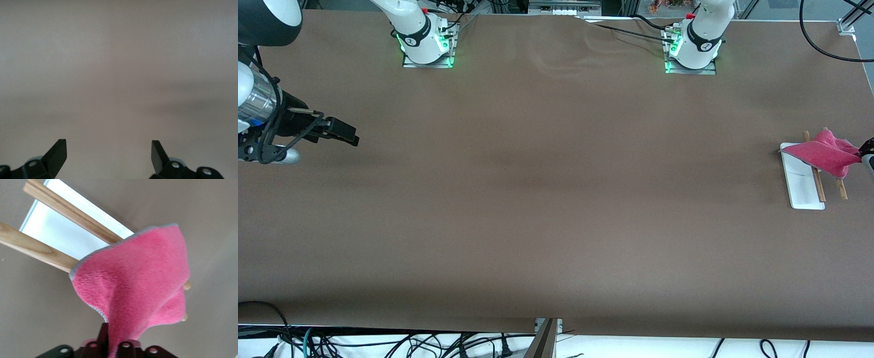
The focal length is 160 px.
Input: If you measured straight from the towel located at (136, 281) to the spot at pixel (172, 226) with a ruler, what would you get?
(A) 39 millimetres (B) 144 millimetres (C) 75 millimetres
Output: (C) 75 millimetres
Input: Next: the spot at pixel (137, 312) or the spot at pixel (153, 323), which is closer to the camera?
(A) the spot at pixel (153, 323) (B) the spot at pixel (137, 312)
Output: (B) the spot at pixel (137, 312)
Input: farther from camera: the spot at pixel (194, 203) or the towel located at (136, 281)?
(A) the spot at pixel (194, 203) (B) the towel located at (136, 281)
Output: (A) the spot at pixel (194, 203)
Input: How far away from the viewer does the spot at pixel (172, 226) sit?
(A) 292 millimetres (B) 167 millimetres
Output: (B) 167 millimetres
Input: Depth-wise, which is further back, the spot at pixel (170, 243) or the spot at pixel (218, 205)?
(A) the spot at pixel (170, 243) (B) the spot at pixel (218, 205)
Output: (B) the spot at pixel (218, 205)
Input: What distance is the spot at pixel (32, 305) from the camera at?
(A) 283 millimetres (B) 461 millimetres
Output: (A) 283 millimetres
